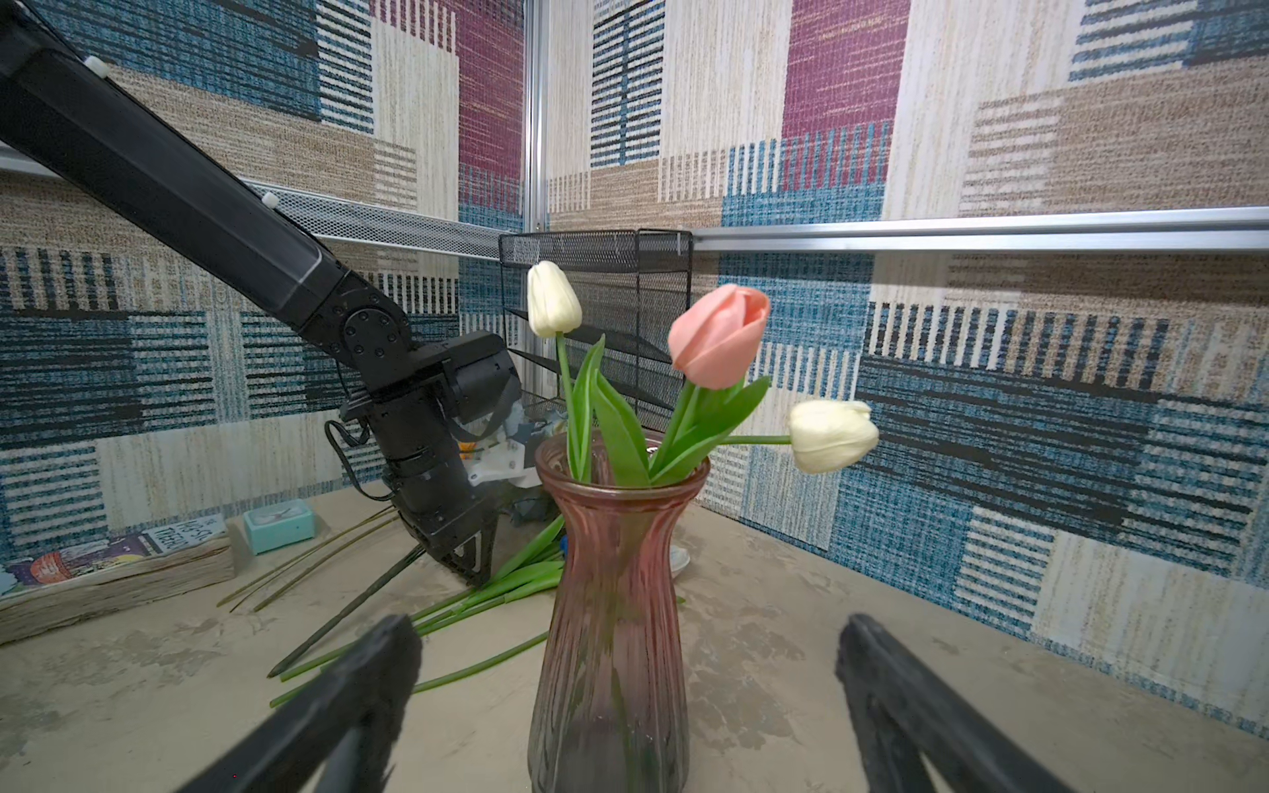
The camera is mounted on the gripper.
Which way the vase at column 610, row 708 moves to reach the white tulip at column 830, row 427, left or right in the image: right.
toward the pink tulip at column 716, row 334, the camera-relative depth direction for the vase at column 610, row 708: closer
The translation of the pink tulip at column 716, row 334 that puts it where the white tulip at column 830, row 427 is, in camera coordinates, is 6.7 cm to the right, 3.7 cm down and 5.3 cm forward.
In this shot, the vertical image direction of the vase at column 610, row 708 with respect to the pink tulip at column 716, row 334 is down.
